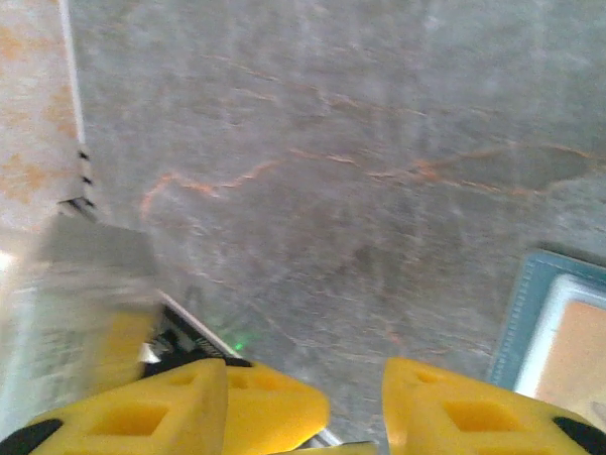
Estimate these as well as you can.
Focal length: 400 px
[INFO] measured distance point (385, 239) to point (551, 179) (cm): 7.4
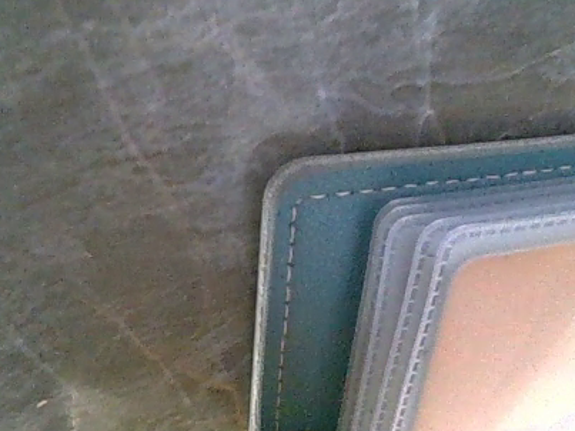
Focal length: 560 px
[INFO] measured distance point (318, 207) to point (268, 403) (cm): 3.1
